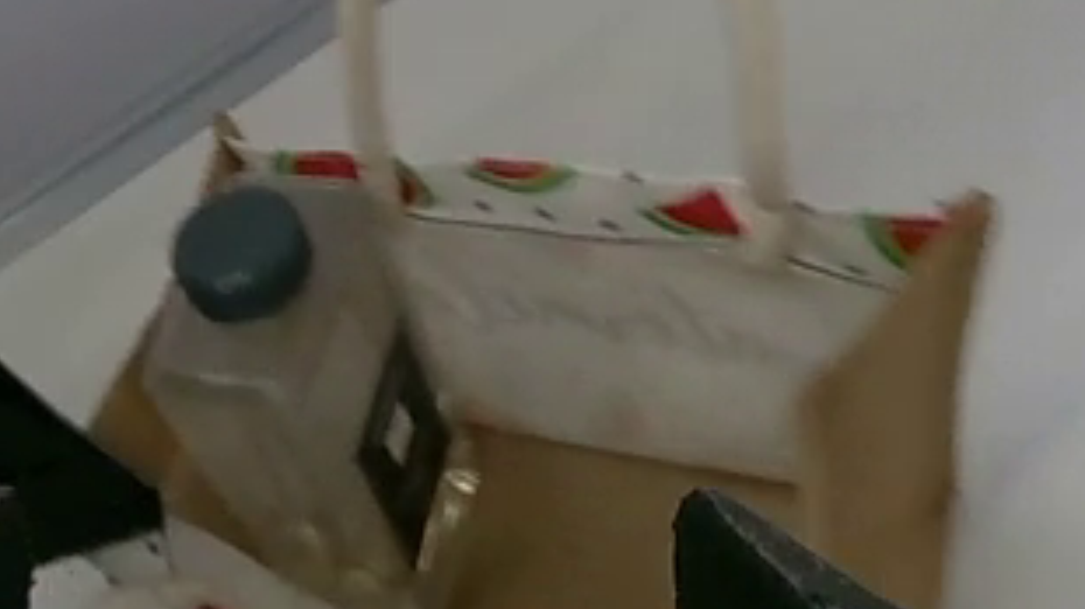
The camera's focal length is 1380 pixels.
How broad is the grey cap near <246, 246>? 3.4 cm
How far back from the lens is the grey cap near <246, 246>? 34.9 cm
